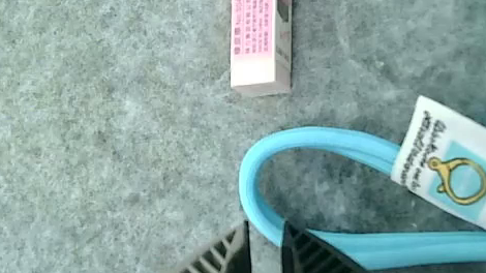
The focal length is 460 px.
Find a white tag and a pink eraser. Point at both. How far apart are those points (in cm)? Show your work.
White tag: at (457, 164), depth ≈ 11.7 cm
Pink eraser: at (263, 2), depth ≈ 14.0 cm
Difference in the image plane ≈ 7.0 cm
Depth difference = 14.0 - 11.7 = 2.3 cm
Total distance = √(difference in the image plane² + depth difference²) = √(7.0² + 2.3²) = 7.4 cm
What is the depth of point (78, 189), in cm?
17.5
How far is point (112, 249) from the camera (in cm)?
16.6
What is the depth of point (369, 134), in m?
0.13
